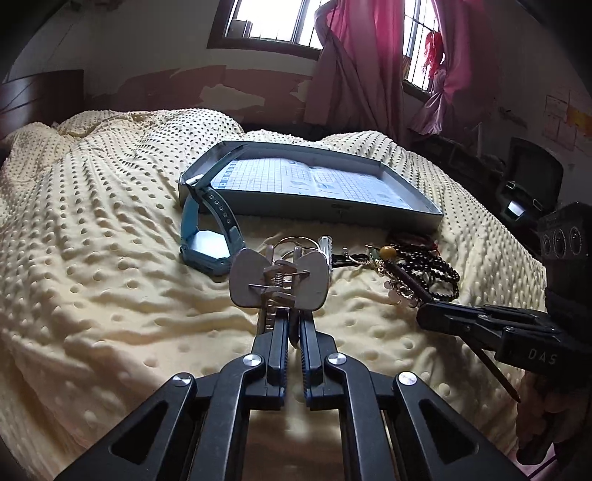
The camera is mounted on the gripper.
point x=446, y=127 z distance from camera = 42.9 inches
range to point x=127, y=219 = 6.5 inches
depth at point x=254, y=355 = 3.1 inches
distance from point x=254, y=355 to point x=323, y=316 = 2.9 inches
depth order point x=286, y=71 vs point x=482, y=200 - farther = point x=482, y=200
